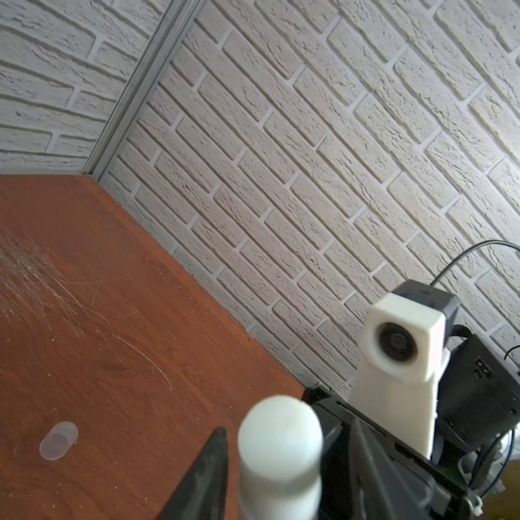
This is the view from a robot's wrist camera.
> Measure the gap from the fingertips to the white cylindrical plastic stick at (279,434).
3.0 centimeters.
